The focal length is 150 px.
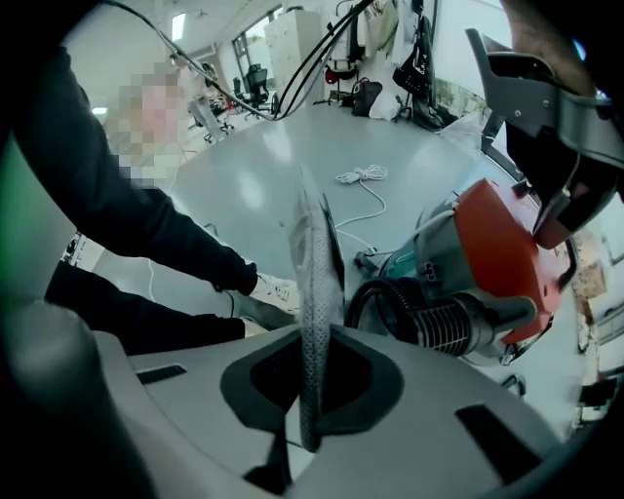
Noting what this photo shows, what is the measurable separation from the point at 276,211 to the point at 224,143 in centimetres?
117.7

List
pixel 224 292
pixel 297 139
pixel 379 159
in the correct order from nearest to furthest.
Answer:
1. pixel 224 292
2. pixel 379 159
3. pixel 297 139

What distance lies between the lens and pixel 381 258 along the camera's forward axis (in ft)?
1.665

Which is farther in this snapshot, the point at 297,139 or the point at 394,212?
the point at 297,139

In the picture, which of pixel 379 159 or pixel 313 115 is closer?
pixel 379 159

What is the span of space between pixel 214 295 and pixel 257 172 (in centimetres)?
70.1

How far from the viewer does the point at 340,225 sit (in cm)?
58.2

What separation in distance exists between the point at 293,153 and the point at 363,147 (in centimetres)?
46.3

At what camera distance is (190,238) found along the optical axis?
23.4 centimetres

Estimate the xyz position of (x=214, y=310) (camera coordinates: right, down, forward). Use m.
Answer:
(-0.388, 0.218, 0.462)

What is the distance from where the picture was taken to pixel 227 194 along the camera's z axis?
71.5cm

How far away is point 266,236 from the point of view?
0.580 m

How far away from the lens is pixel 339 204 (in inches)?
24.81

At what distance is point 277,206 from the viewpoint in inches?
25.38

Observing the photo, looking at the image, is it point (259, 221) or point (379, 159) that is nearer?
point (259, 221)

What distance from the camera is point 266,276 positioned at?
0.420 m

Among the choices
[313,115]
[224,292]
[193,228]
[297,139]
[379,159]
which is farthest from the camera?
[313,115]

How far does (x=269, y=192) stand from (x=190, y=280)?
1.806 ft

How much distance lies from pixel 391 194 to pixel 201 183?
3.882 feet

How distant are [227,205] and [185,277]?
0.407 metres

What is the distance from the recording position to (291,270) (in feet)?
1.691

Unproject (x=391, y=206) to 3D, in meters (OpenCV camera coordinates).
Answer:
(0.336, -0.210, 0.616)

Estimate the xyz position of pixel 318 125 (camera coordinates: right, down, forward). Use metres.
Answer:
(0.004, -1.114, 1.056)
